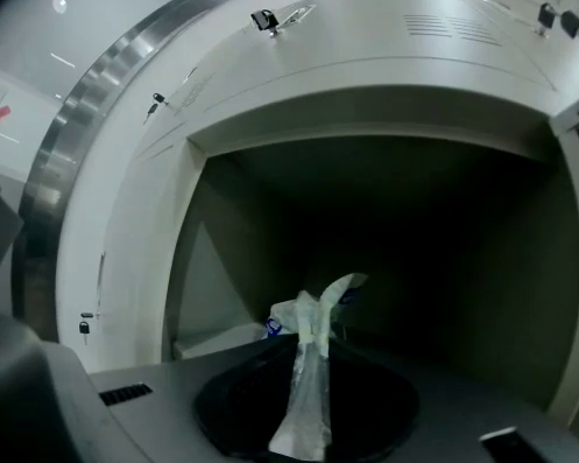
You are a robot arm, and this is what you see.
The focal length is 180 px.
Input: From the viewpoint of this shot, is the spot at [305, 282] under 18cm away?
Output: No
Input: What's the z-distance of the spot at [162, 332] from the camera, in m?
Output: The camera is separated from the spot at [162, 332] by 0.135m.
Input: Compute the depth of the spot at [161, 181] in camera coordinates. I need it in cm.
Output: The z-distance from the camera to the spot at [161, 181] is 15.2cm.
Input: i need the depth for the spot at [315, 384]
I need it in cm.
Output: The distance between the lens and the spot at [315, 384] is 8.5cm.
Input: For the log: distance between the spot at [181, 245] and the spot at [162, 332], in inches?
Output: Taking depth into account, the spot at [181, 245] and the spot at [162, 332] are 3.6in apart.
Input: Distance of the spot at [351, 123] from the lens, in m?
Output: Looking through the camera, the spot at [351, 123] is about 0.085m away.
